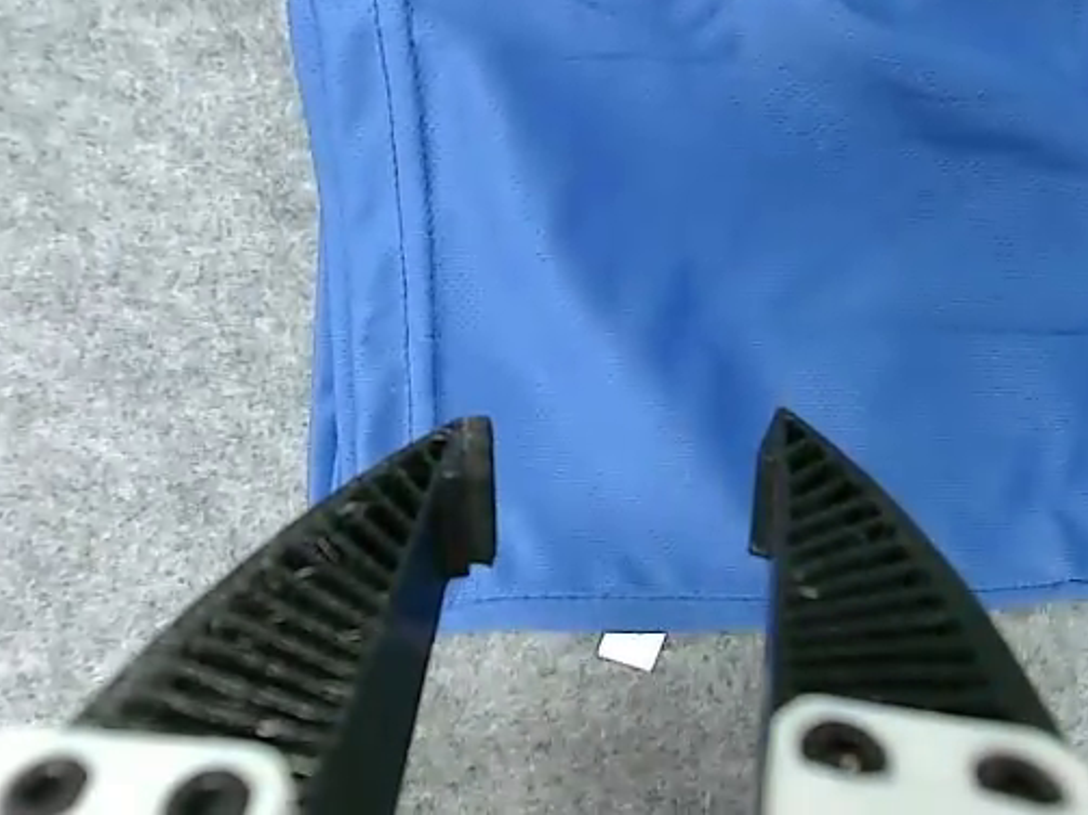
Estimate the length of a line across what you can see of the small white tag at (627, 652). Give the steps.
Physical size ≈ 1.4 cm
Edges: (598, 652), (660, 652)
Size in pixels = 660 − 598 = 62 px
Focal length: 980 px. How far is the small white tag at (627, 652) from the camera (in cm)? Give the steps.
Distance = focal length × physical size / size in pixels = 980 × 1.4 / 62 = 22.1 cm
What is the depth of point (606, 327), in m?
0.214
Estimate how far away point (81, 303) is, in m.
0.205
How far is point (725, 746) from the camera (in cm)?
22.9
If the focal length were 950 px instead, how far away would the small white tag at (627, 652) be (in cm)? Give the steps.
Distance = focal length × physical size / size in pixels = 950 × 1.4 / 62 = 21.5 cm
